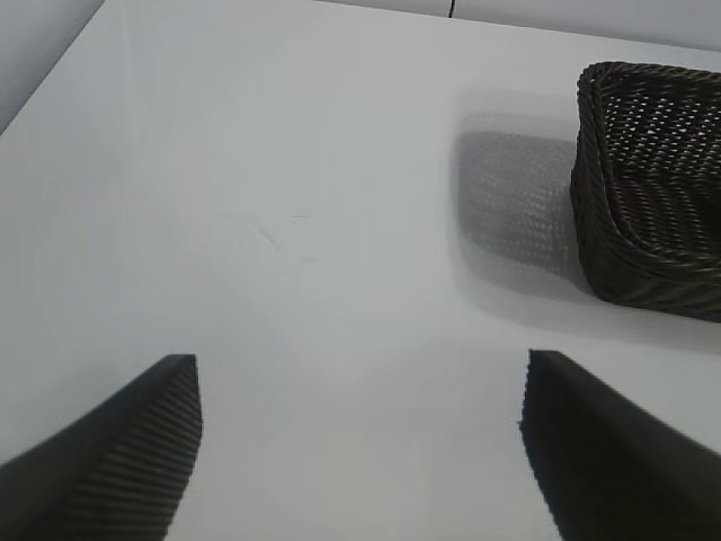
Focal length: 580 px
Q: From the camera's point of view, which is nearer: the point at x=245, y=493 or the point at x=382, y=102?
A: The point at x=245, y=493.
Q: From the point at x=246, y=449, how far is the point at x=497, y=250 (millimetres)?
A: About 236 millimetres.
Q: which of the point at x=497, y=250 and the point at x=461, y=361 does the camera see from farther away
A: The point at x=497, y=250.
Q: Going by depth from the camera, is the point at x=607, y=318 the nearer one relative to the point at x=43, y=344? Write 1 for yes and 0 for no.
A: 0
